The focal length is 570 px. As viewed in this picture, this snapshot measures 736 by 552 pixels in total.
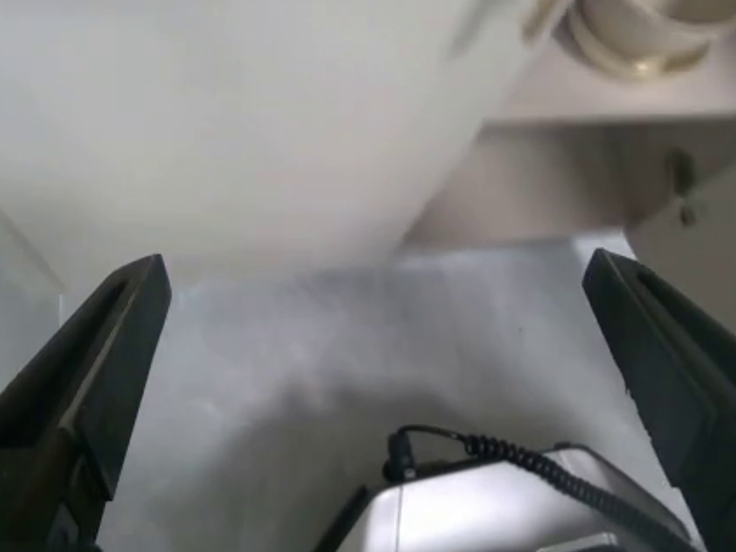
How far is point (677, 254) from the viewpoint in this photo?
781 mm

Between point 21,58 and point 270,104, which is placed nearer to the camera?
point 21,58

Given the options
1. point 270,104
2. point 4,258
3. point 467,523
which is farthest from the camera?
point 467,523

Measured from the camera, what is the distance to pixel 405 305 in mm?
844

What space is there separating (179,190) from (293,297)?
1.305ft

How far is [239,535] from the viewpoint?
705mm

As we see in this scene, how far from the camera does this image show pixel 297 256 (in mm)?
591

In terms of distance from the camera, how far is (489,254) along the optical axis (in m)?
0.91

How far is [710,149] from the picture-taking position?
71.6 centimetres

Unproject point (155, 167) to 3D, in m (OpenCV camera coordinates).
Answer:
(-0.144, -0.073, 0.378)

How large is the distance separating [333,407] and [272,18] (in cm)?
58.1

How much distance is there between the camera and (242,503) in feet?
2.35

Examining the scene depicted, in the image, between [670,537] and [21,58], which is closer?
[21,58]

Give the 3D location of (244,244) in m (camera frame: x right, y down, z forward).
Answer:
(-0.117, -0.029, 0.532)

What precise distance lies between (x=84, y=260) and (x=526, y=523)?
484mm

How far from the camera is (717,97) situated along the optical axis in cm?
55.9

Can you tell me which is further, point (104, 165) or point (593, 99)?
point (593, 99)

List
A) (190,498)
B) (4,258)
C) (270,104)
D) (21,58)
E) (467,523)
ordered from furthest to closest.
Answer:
1. (190,498)
2. (467,523)
3. (4,258)
4. (270,104)
5. (21,58)

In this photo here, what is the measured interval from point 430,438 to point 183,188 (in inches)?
20.97

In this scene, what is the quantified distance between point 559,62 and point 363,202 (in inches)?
8.59

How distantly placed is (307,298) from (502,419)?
1.092ft

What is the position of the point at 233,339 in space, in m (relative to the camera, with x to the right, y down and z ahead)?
(-0.183, 0.085, 0.761)

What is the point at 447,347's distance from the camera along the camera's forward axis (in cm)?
84.4
